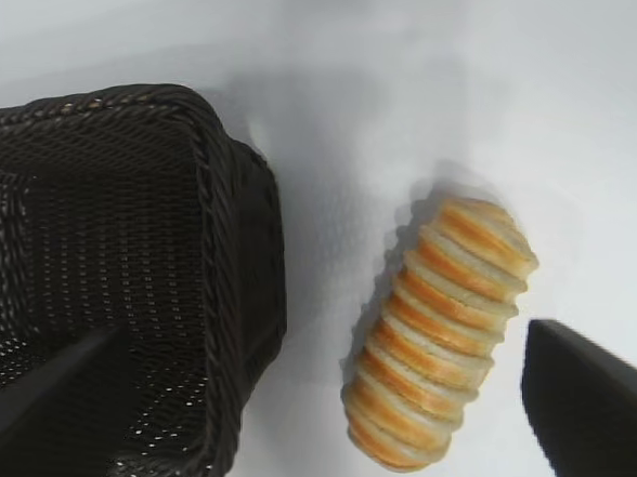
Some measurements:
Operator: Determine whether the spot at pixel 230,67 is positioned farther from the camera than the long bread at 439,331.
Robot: Yes.
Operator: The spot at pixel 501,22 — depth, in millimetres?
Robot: Approximately 278 mm.
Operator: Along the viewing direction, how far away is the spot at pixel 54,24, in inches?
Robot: Approximately 13.9 in.
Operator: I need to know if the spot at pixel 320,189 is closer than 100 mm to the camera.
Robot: No.
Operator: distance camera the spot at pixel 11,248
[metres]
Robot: Approximately 0.362 m.
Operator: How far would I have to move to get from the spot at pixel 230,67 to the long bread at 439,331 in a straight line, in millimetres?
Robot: Approximately 192 mm.
